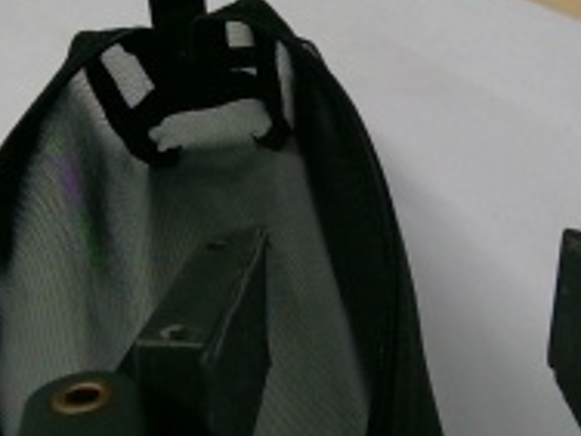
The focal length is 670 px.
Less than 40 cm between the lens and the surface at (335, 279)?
yes
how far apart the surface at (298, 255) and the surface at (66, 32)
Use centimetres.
17.7 cm
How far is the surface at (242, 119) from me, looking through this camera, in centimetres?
25.7 cm
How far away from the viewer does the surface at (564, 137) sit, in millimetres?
241 mm
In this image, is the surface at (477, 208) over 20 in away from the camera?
no
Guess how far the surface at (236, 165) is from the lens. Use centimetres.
24.8 cm
